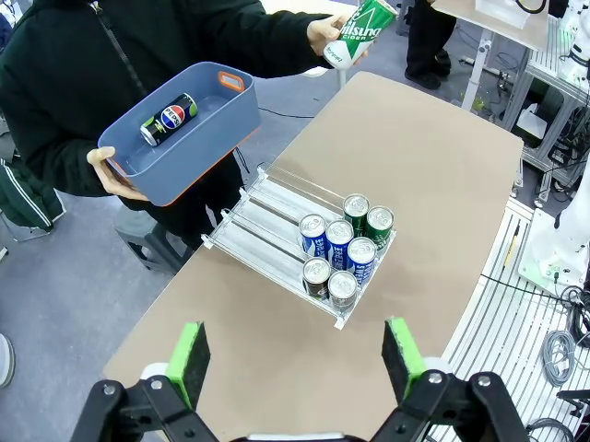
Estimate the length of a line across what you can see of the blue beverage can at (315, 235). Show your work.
Physical size ≈ 4.5 cm
Edges: (302, 237), (325, 235)
Size in pixels = √((325 − 302)² + (237 − 235)²) = 23 px
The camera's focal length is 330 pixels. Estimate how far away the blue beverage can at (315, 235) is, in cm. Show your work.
Distance from the camera = focal length × physical size / size in pixels = 330 × 4.5 / 23 = 64.6 cm
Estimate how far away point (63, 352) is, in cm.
153.8
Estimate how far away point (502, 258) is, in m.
0.811
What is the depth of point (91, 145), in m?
0.569
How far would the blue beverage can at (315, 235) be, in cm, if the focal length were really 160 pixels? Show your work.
Distance from the camera = focal length × physical size / size in pixels = 160 × 4.5 / 23 = 31.3 cm
